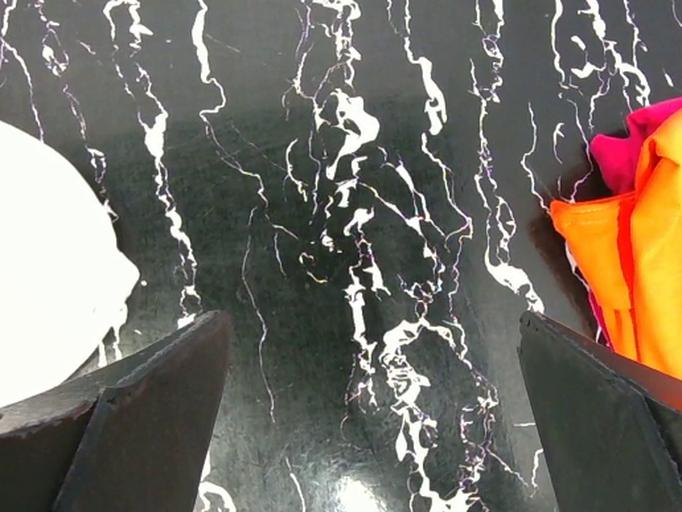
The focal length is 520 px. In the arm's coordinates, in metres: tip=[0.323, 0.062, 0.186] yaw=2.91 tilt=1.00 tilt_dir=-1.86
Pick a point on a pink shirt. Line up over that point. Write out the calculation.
Pink shirt: at (616, 154)
Spot straight below the gripper: (353, 324)
Offset right in the picture ≈ 0.167 m
Offset up in the picture ≈ 0.106 m
Picture right, in the arm's axes = (cos(yaw), sin(yaw)) = (cos(2.91), sin(2.91)) = (-0.973, 0.230)
Picture up, in the arm's axes = (-sin(yaw), cos(yaw)) = (-0.230, -0.973)
Move = offset right × picture right + offset up × picture up = 0.167 × (-0.973, 0.230) + 0.106 × (-0.230, -0.973) = (-0.187, -0.065) m
Goal = tip + move = (0.323, 0.062) + (-0.187, -0.065) = (0.136, -0.003) m
Distance to move = √((-0.187)² + (-0.065)²) = 0.198 m
Already lined up (within 0.02 m)? 0.198 ≥ 0.02, so no
